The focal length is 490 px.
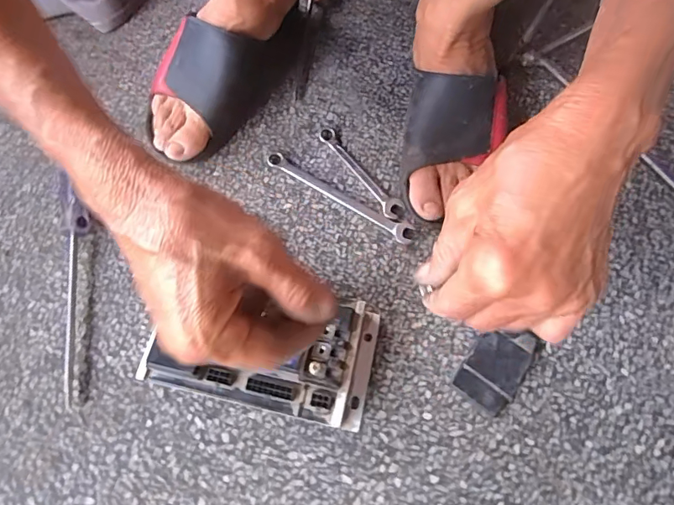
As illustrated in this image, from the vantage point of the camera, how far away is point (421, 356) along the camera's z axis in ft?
1.315

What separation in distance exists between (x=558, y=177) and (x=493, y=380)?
21.4 centimetres

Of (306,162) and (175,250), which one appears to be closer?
(175,250)

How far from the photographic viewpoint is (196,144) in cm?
44.3

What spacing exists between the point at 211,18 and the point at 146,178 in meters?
0.287

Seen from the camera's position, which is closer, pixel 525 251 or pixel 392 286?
pixel 525 251

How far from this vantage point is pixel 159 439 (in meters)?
0.389

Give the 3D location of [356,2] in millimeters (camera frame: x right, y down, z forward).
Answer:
(23, -293, 544)

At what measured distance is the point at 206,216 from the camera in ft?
0.719

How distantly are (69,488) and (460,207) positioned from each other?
347mm

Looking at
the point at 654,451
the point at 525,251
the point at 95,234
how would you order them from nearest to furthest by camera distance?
1. the point at 525,251
2. the point at 654,451
3. the point at 95,234

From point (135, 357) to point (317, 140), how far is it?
0.250 m

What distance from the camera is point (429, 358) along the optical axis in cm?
40.0

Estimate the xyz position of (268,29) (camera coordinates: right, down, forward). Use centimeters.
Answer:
(-6.5, -21.2, 44.7)

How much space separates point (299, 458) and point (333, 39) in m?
0.412

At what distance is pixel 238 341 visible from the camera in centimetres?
23.4

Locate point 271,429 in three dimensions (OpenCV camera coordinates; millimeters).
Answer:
(-49, 131, 387)

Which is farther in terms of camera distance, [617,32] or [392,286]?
[392,286]

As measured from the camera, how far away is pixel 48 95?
0.689 ft

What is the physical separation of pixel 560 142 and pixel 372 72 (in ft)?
1.080

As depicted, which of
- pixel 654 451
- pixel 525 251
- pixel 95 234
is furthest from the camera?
pixel 95 234

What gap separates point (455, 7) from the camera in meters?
0.352

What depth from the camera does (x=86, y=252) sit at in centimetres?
44.3
